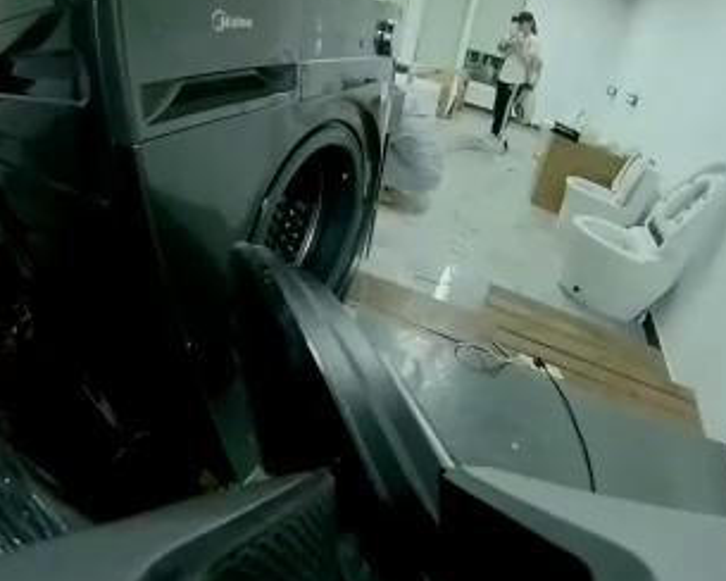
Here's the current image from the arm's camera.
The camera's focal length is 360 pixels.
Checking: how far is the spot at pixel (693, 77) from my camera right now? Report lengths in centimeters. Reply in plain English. About 187.0 centimeters.
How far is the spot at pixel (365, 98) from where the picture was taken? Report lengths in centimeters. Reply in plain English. About 54.5 centimeters from the camera.
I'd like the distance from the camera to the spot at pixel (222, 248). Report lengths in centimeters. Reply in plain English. Around 37.7 centimeters.
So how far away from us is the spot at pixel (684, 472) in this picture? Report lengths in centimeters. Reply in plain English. It's roughly 79.6 centimeters from the lens.
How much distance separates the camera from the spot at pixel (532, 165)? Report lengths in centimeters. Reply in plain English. Around 374.8 centimeters.
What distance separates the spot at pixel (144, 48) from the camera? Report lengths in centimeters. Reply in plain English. About 20.6 centimeters.
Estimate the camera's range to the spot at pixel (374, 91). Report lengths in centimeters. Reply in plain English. Depth: 57.0 centimeters.
